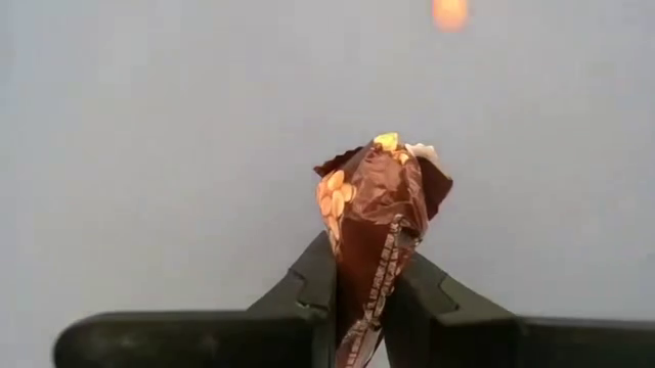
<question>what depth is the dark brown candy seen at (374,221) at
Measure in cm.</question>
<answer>7.3 cm.</answer>
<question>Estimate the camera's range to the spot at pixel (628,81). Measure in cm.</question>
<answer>14.0 cm.</answer>
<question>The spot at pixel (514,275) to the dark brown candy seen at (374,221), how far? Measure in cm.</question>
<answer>10.2 cm.</answer>
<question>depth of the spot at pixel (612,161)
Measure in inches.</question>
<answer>5.5 in.</answer>
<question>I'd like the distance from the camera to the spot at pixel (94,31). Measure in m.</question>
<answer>0.170 m.</answer>
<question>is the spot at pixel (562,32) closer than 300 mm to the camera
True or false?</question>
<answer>True.</answer>
